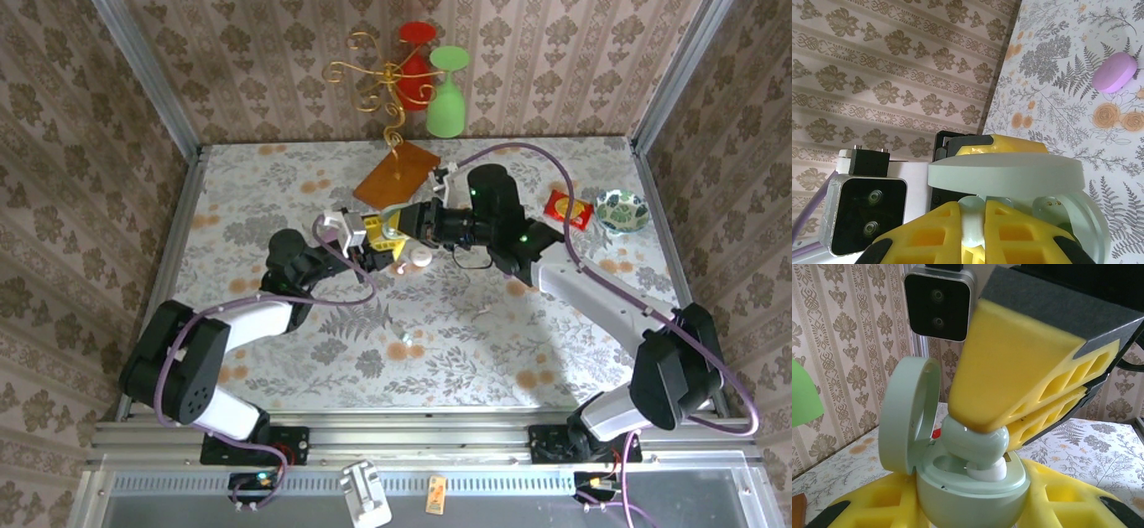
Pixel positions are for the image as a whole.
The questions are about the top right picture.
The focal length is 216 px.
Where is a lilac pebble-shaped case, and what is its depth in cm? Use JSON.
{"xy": [1115, 71], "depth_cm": 30.0}
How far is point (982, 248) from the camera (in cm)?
10.7
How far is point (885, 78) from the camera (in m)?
0.599
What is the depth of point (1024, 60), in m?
0.543
